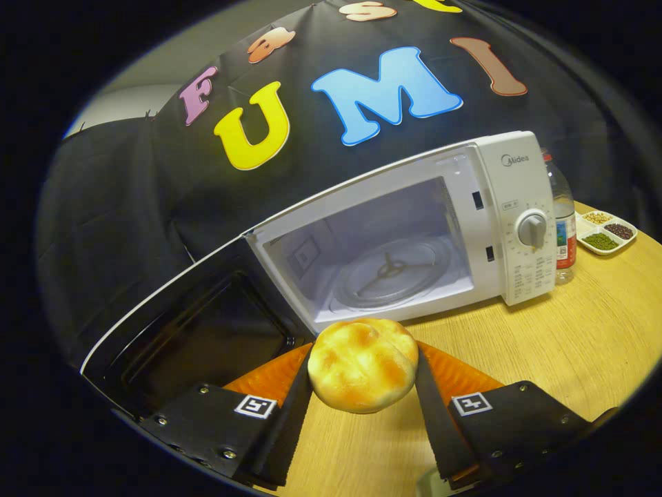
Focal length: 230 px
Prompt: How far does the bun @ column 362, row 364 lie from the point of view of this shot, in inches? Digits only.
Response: 3.9

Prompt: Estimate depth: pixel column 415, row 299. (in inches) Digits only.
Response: 11.6

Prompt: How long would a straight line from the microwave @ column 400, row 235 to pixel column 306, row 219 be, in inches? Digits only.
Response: 13.3

